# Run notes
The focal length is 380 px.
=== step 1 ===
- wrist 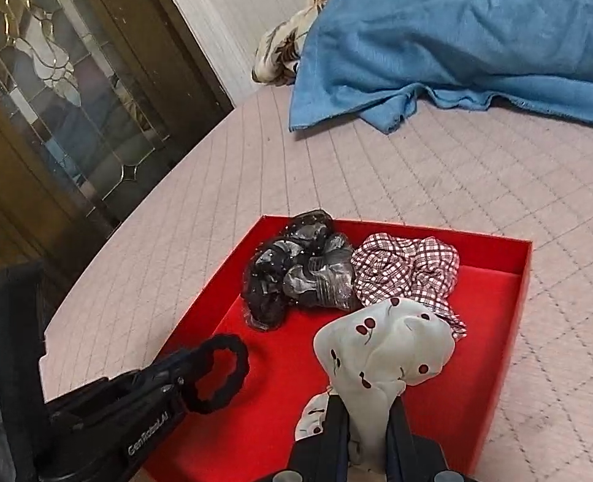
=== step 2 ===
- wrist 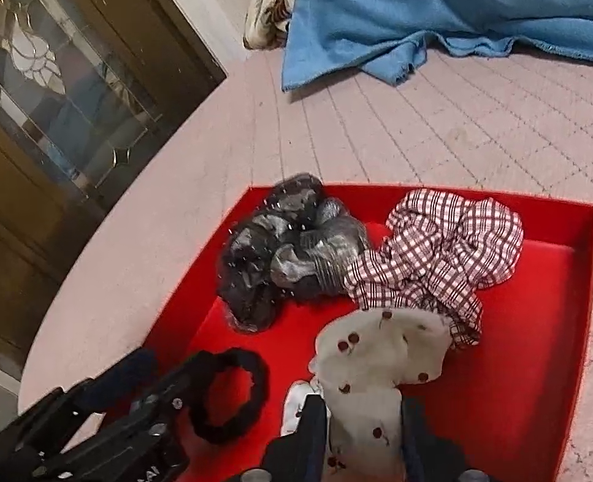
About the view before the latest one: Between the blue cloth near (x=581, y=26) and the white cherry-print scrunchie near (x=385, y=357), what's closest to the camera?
white cherry-print scrunchie
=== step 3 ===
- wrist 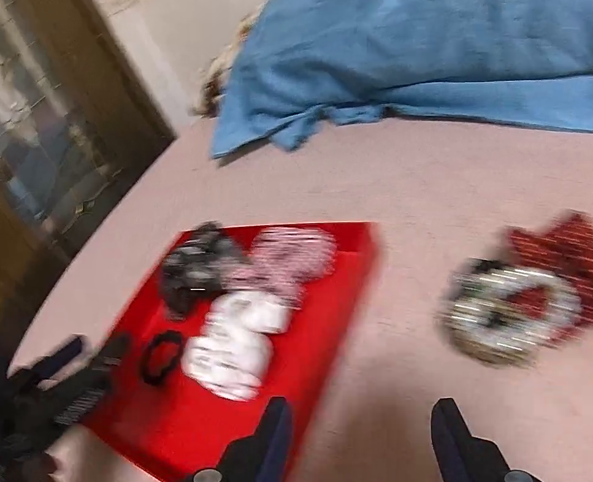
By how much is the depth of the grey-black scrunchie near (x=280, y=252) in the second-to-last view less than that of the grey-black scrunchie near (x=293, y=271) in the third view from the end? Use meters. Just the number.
0.062
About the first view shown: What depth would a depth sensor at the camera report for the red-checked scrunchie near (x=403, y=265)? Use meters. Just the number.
0.238
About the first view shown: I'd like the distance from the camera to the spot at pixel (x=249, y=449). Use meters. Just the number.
0.217
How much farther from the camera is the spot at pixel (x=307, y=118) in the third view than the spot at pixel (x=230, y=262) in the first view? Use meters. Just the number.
0.232
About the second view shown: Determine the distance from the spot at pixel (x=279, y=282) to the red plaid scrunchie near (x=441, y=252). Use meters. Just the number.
0.082
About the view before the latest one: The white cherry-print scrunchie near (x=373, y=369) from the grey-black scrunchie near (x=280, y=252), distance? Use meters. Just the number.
0.089
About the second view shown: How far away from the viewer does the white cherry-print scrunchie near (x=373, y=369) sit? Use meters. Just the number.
0.118
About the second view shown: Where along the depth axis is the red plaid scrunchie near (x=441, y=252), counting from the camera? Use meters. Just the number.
0.167
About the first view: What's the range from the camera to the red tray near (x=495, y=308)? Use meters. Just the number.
0.218
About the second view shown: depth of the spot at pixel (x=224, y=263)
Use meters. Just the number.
0.203
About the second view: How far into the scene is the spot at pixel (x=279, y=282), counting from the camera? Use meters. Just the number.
0.192
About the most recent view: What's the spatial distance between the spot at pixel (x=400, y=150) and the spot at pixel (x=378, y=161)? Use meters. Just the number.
0.031
